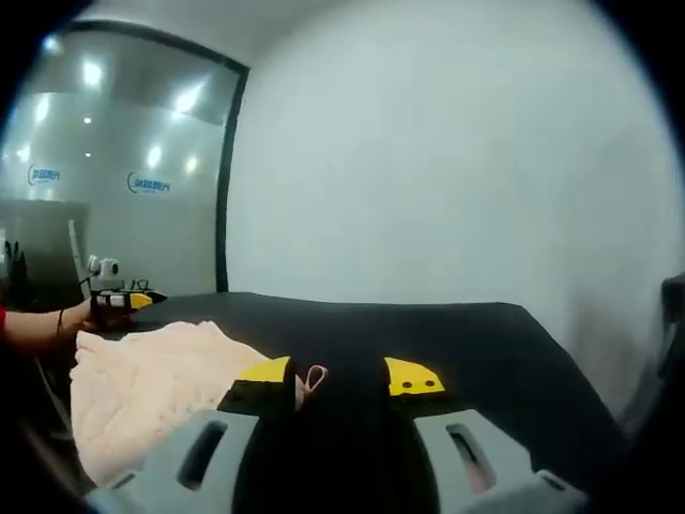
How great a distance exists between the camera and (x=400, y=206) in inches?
23.99

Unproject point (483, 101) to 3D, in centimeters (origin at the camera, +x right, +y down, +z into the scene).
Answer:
(41.3, -45.4, 44.5)

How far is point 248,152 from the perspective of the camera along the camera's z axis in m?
1.01

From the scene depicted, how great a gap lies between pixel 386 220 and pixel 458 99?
1.487ft

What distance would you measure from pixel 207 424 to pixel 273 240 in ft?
2.91

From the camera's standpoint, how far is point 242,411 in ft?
0.19

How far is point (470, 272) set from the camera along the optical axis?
0.51 meters

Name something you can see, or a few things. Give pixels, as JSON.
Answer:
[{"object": "glass partition", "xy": [119, 183]}]

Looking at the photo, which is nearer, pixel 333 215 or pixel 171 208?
pixel 333 215

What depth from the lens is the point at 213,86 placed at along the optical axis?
951 mm

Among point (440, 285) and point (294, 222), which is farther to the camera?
point (294, 222)

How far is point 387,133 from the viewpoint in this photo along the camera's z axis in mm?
621

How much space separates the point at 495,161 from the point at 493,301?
0.37 metres

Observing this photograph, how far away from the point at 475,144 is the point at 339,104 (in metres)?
0.52

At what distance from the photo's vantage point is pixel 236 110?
111.0 centimetres

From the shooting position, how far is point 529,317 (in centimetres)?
30.8

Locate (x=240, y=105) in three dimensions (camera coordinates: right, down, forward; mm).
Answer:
(-659, -978, 1115)

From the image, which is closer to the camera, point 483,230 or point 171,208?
point 483,230
